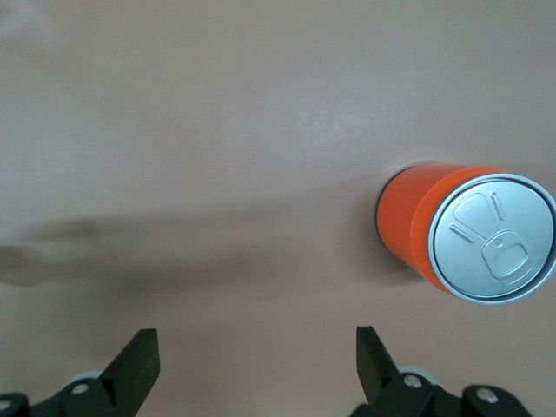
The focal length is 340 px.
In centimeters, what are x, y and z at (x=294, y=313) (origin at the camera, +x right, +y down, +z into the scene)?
(2.8, 19.7, 64.2)

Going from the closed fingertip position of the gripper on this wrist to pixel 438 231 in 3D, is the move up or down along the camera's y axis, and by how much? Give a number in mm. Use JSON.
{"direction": "up", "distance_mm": 33}

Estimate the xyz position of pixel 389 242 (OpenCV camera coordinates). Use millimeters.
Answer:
(183, 55, 560)

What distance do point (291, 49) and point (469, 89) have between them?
31.2 cm

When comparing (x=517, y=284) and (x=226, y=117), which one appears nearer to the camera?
(x=517, y=284)

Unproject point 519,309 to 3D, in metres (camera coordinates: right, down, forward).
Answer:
(0.455, 0.190, 0.634)

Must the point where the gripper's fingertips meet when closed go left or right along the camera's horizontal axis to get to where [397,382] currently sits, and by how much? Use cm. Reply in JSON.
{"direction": "right", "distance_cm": 5.0}

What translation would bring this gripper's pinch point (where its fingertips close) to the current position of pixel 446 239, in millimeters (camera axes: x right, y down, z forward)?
(215, -24, 247)

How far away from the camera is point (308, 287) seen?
0.633 meters

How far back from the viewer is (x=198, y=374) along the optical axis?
665 millimetres

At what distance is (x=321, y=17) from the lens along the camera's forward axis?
0.555 m

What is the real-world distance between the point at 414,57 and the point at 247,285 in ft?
1.635

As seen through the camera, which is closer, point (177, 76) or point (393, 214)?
point (393, 214)

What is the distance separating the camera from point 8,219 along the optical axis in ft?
2.030

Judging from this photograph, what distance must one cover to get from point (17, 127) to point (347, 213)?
1.992ft

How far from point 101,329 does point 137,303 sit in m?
0.094

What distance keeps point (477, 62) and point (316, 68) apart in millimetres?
272

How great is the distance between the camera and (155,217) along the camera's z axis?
615 mm

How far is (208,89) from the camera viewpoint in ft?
1.893

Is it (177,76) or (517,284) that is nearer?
(517,284)

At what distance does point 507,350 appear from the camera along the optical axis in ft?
2.125

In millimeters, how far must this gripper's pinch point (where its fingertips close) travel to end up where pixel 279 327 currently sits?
512

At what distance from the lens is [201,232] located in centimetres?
61.9

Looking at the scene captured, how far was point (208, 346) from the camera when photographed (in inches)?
25.78

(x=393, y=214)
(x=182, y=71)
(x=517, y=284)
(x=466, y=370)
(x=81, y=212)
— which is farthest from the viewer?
(x=466, y=370)

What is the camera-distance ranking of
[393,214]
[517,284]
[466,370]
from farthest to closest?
[466,370] > [393,214] > [517,284]

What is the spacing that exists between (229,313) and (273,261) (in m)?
0.134
